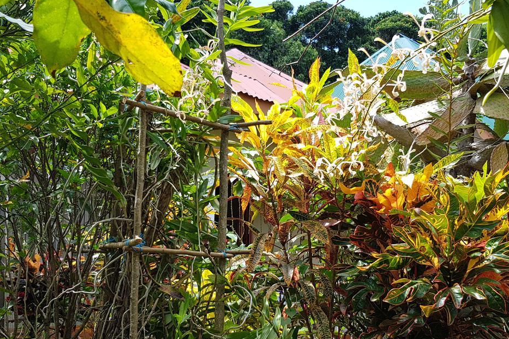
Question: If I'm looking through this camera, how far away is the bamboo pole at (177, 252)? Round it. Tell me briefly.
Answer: I'd say 2.9 m.

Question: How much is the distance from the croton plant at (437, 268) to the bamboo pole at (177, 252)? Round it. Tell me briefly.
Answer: My estimate is 1.1 m.

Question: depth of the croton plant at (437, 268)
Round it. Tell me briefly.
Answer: The depth is 3.0 m.

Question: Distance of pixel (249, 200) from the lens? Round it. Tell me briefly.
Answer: It's 3.5 m away.

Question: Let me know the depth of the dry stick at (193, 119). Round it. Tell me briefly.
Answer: The camera is 2.9 m from the dry stick at (193, 119).

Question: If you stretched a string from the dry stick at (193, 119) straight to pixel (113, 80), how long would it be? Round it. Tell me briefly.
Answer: The distance is about 0.6 m.

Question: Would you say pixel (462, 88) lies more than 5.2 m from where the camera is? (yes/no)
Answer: no

